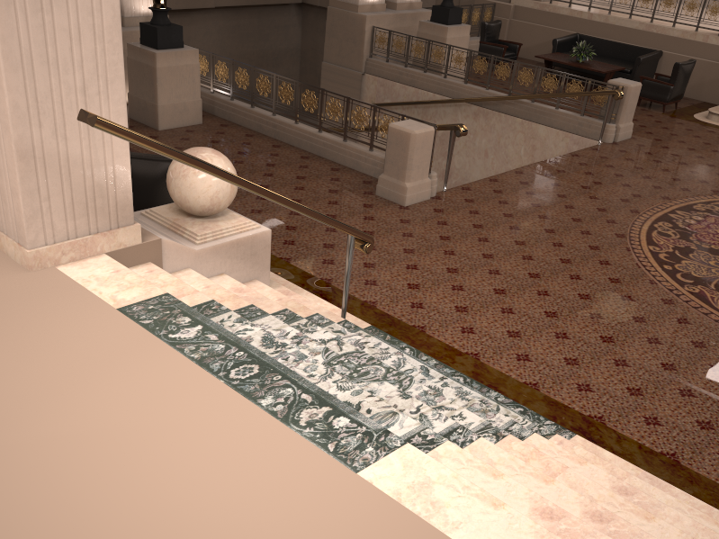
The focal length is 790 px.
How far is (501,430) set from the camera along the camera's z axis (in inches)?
166

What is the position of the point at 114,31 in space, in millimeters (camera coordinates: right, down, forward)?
(-1333, -1283, 4519)

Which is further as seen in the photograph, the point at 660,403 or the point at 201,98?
the point at 201,98

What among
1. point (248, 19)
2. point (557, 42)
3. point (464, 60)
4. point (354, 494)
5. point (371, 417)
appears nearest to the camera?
point (354, 494)

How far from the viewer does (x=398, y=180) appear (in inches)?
353

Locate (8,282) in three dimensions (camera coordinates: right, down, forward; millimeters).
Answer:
(-1960, 71, 4434)

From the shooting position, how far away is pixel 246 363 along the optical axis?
3.88 meters

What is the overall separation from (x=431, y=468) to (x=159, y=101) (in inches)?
332

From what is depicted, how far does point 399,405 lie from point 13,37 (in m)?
2.69

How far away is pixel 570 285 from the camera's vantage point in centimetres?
744

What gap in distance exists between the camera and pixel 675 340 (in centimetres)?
663

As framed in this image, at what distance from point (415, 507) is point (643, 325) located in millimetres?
4427

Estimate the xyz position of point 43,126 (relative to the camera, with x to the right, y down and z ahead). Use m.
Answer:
(-1.70, -0.76, 4.38)

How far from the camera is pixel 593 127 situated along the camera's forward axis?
12.3 metres

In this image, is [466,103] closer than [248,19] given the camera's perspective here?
Yes

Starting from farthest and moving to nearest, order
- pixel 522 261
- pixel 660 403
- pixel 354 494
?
pixel 522 261, pixel 660 403, pixel 354 494

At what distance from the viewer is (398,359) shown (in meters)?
5.06

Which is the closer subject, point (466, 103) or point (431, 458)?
point (431, 458)

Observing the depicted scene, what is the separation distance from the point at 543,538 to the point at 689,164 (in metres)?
9.81

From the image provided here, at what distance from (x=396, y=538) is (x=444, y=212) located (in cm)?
629

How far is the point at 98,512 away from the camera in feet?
9.32

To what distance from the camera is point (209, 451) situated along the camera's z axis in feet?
10.6

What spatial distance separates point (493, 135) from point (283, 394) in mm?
10525
